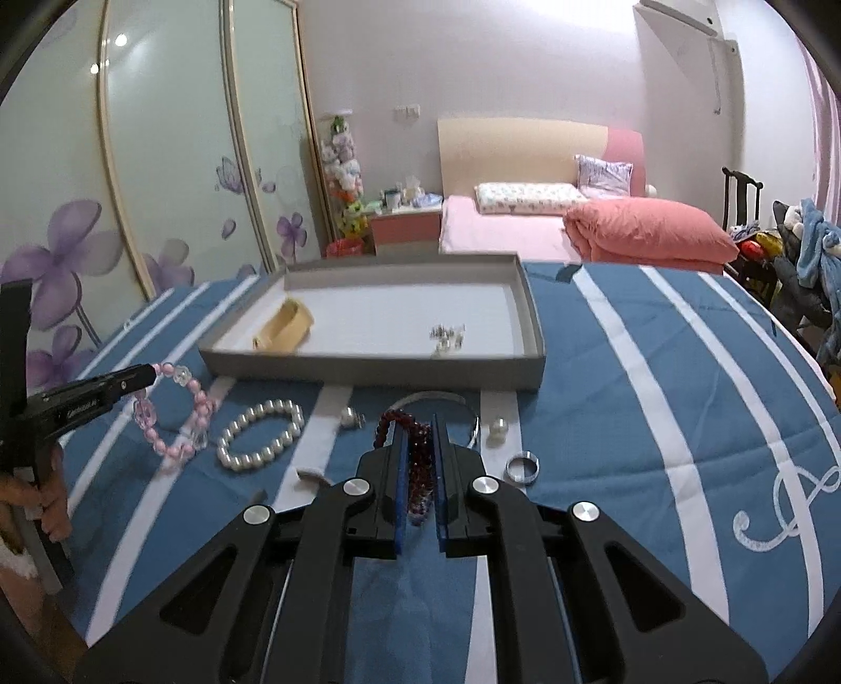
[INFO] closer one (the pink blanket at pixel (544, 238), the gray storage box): gray storage box
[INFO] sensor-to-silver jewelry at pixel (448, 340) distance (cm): 30.1
